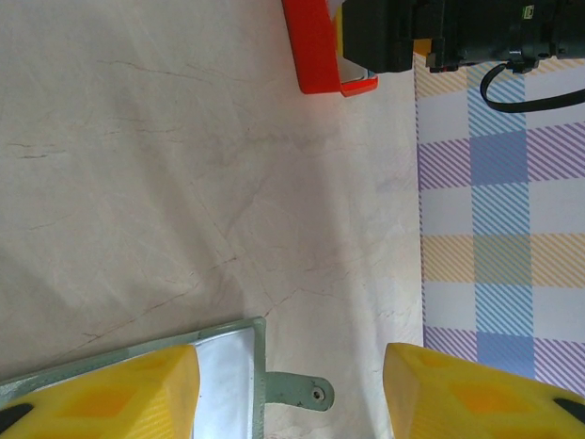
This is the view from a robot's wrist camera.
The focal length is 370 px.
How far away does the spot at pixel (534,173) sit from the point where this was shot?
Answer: It's about 62.5 cm away.
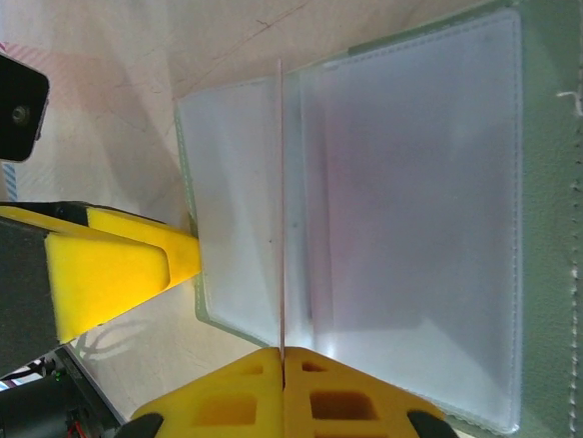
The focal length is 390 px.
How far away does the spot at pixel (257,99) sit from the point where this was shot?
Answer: It's about 13.9 cm away.
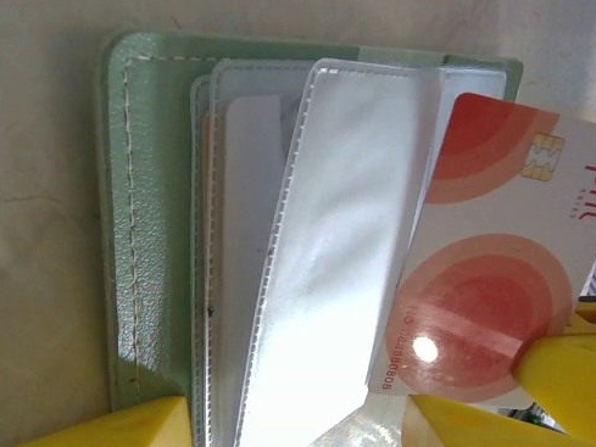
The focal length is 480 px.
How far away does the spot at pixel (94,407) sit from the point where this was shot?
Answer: It's about 8.1 cm away.
